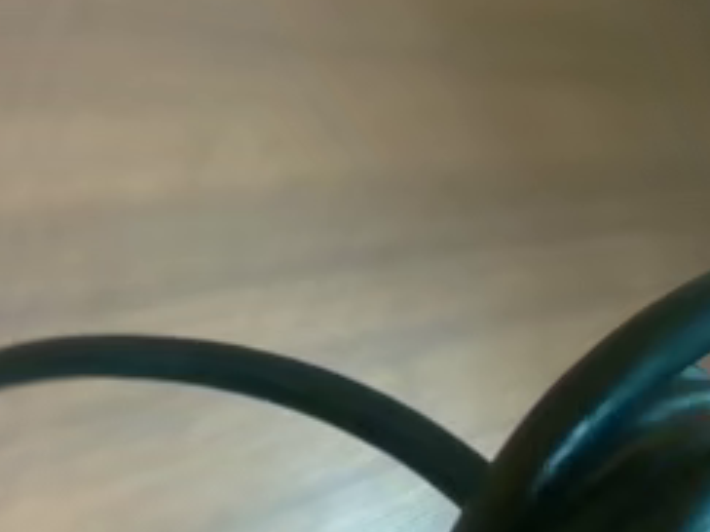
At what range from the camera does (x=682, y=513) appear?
74mm

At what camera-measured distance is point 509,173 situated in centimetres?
57.0

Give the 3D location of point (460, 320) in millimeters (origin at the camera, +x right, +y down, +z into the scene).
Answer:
(57, 29, 499)

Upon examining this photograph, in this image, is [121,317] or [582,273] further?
[582,273]

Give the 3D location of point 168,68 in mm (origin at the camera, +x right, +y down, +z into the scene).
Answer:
(-85, -91, 460)

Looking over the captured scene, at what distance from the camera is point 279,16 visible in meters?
0.514

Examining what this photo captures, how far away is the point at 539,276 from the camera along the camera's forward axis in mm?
548

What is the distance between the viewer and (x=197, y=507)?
380 mm

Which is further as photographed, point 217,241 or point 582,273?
point 582,273

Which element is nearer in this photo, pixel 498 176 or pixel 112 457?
pixel 112 457

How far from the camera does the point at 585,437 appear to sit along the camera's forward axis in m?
0.081

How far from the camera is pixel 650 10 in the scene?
744 mm

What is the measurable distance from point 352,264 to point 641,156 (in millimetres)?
285

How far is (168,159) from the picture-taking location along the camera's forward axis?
44.0 centimetres

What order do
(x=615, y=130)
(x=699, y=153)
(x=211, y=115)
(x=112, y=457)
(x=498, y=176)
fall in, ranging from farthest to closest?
(x=699, y=153) > (x=615, y=130) > (x=498, y=176) > (x=211, y=115) > (x=112, y=457)

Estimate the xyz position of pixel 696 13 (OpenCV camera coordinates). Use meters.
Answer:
(0.289, -0.213, 0.789)

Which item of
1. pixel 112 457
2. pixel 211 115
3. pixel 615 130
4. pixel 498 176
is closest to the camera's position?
pixel 112 457

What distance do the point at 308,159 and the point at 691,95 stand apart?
1.277ft

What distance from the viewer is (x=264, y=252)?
17.62 inches

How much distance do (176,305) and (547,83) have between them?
32.7cm

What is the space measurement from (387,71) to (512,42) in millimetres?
122

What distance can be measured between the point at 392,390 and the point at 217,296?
0.313ft

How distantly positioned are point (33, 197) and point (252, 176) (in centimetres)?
10.4
